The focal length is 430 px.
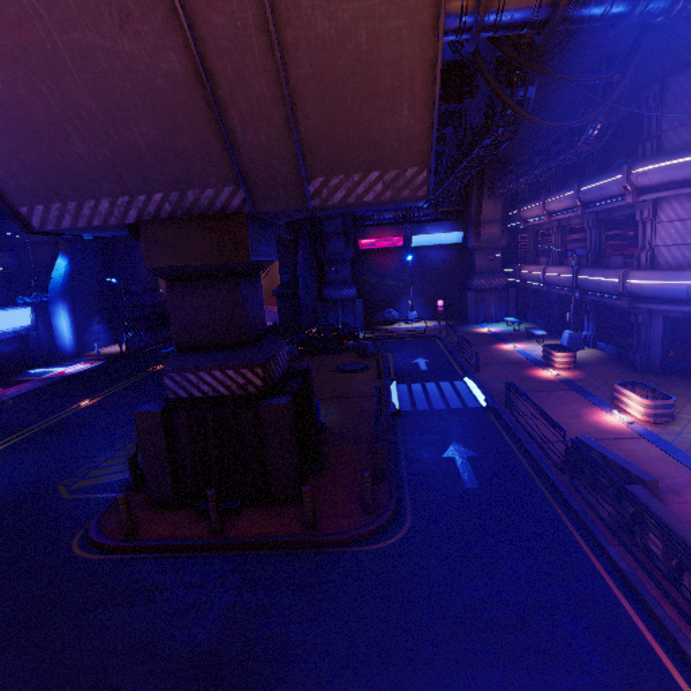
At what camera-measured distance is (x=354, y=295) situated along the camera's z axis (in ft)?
122

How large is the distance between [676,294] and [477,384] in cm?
875

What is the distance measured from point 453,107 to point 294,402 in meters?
12.6

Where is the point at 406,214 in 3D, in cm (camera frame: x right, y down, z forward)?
(538, -1149, 3766)

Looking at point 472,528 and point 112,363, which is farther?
point 112,363

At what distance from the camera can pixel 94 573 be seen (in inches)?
378

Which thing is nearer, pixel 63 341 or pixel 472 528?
pixel 472 528

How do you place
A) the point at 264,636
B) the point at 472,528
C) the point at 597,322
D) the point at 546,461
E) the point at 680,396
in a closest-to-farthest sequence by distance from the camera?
the point at 264,636
the point at 472,528
the point at 546,461
the point at 680,396
the point at 597,322

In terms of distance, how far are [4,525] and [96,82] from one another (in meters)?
11.3

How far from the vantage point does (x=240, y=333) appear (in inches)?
455

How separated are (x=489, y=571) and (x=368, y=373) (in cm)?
1514

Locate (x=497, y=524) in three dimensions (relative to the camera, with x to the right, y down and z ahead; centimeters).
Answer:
(356, 417, 999)

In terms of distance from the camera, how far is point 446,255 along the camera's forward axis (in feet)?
128

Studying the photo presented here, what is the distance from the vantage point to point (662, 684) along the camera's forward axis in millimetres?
6104

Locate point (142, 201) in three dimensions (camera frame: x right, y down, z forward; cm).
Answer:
(-479, -341, 1028)

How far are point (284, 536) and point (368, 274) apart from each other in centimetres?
3212

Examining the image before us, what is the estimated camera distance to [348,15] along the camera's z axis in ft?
23.5

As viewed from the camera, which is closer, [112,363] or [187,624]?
[187,624]

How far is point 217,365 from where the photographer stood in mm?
11349

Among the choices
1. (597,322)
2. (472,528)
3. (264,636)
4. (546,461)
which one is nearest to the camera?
(264,636)

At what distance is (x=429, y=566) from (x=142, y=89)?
10.9 m

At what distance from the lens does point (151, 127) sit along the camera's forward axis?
878 cm

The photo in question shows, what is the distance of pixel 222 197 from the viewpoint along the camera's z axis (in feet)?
33.4
